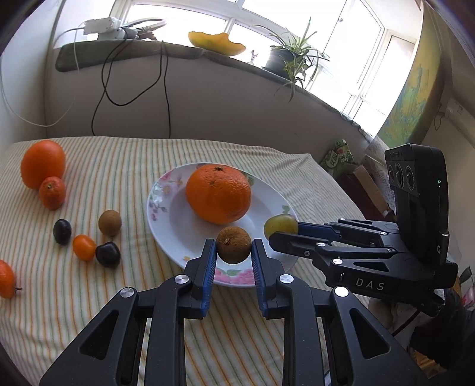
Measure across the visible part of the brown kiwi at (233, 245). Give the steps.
Physical size ≈ 2.7 cm
Edges: (233, 226), (233, 264)
Size in pixels = 264 − 226 = 38 px
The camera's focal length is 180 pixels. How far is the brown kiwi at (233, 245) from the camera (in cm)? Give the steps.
Depth = focal length × physical size / size in pixels = 180 × 2.7 / 38 = 12.8 cm
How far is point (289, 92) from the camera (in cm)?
53.8
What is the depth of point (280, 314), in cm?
6.7
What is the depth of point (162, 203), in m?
0.198
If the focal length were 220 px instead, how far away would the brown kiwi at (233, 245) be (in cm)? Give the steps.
Depth = focal length × physical size / size in pixels = 220 × 2.7 / 38 = 15.6 cm
